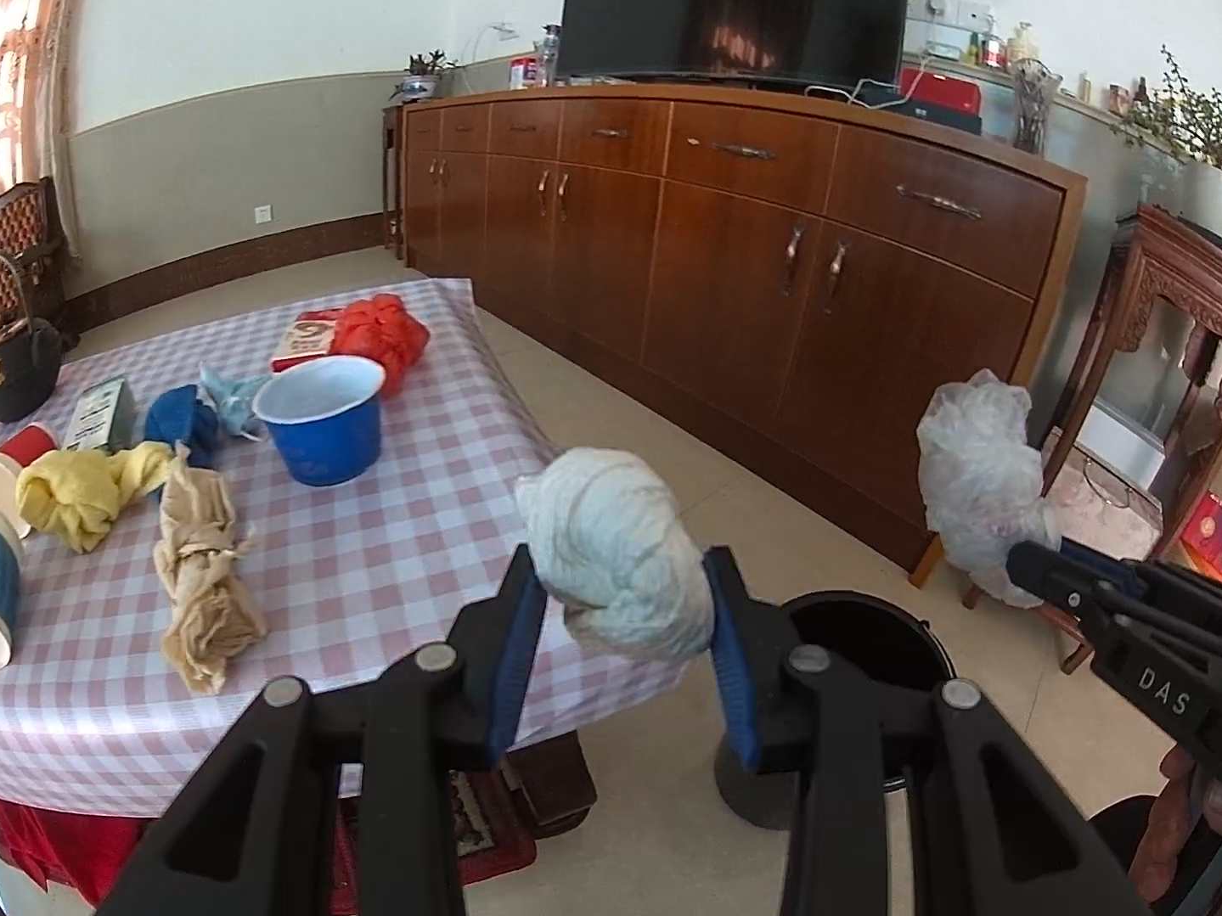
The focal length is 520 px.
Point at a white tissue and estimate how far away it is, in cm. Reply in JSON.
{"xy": [613, 548], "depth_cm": 9.3}
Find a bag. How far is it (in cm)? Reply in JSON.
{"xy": [976, 468], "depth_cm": 16.8}
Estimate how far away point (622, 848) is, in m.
0.458
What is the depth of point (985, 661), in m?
0.688
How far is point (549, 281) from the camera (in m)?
1.419
